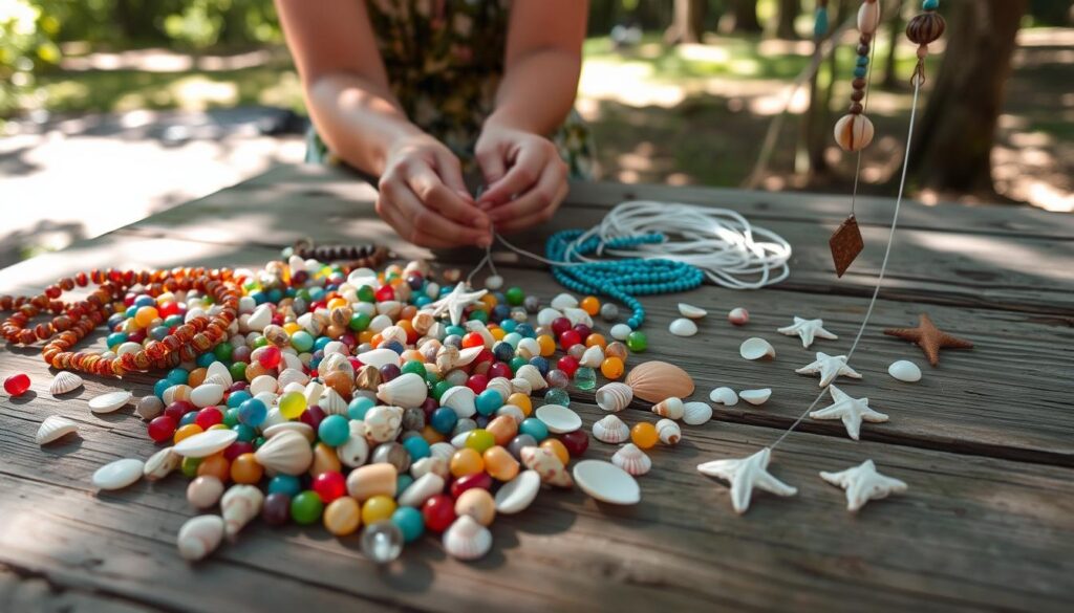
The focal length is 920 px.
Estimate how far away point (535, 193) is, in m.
0.724
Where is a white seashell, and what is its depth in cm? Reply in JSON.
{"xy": [207, 442], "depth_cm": 47.2}
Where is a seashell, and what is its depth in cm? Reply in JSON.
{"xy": [660, 381], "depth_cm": 53.9}
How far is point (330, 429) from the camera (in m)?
0.468
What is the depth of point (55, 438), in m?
0.502
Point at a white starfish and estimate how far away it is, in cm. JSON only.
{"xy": [747, 478], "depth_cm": 45.6}
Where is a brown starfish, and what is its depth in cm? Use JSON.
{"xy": [929, 338], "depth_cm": 58.4}
